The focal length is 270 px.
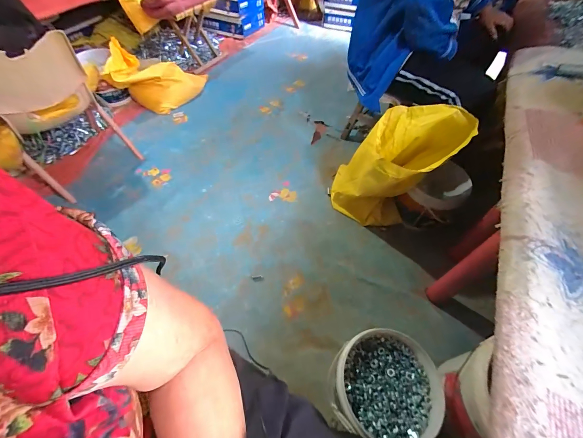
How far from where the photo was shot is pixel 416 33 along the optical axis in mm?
740

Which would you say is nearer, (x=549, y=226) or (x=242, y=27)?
(x=549, y=226)

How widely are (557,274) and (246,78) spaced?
5.359ft

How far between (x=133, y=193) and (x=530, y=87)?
4.249 feet

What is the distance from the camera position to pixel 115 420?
201mm

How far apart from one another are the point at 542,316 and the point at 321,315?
560 millimetres

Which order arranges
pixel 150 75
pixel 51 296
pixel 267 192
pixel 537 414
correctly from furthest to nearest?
1. pixel 150 75
2. pixel 267 192
3. pixel 537 414
4. pixel 51 296

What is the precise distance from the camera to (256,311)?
0.80m

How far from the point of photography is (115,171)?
1108 millimetres

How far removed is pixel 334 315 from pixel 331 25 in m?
1.98

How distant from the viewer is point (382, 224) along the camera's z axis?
38.37 inches

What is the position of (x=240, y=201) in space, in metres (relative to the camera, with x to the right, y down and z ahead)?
(-0.202, -0.071, 1.056)

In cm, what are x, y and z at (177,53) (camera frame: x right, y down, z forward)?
(-66.5, -95.8, 155.2)

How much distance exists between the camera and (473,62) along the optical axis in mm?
1062

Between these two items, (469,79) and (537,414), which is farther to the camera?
(469,79)

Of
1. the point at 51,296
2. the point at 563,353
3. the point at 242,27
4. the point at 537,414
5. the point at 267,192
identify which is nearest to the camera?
the point at 51,296

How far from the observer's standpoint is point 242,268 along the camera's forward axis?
87.4 centimetres

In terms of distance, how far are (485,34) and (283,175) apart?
915 millimetres

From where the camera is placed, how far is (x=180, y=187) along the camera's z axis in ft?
3.53

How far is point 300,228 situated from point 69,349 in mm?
830

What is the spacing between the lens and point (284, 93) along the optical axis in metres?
1.48

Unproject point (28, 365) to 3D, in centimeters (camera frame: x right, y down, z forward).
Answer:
(-12.7, 7.0, 12.9)

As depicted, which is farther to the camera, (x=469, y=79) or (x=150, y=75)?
(x=150, y=75)
